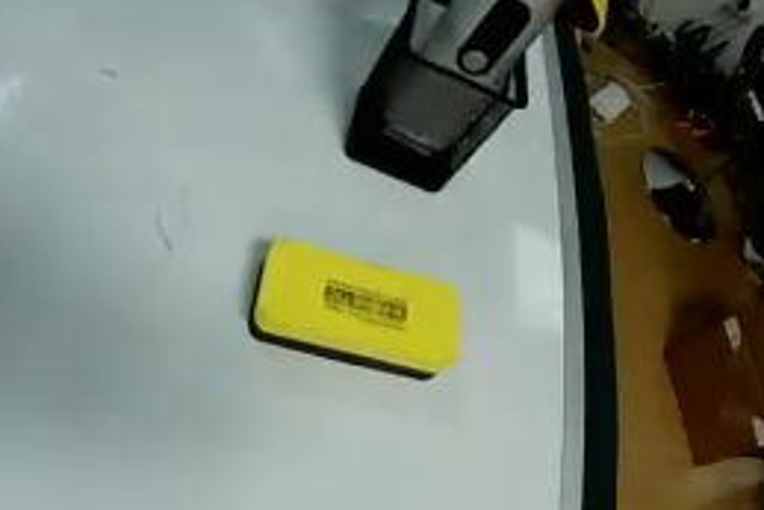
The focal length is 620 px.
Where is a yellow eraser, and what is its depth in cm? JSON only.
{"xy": [331, 305], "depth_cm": 31.6}
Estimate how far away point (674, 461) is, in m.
1.44
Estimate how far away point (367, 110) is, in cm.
38.1
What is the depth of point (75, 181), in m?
0.32
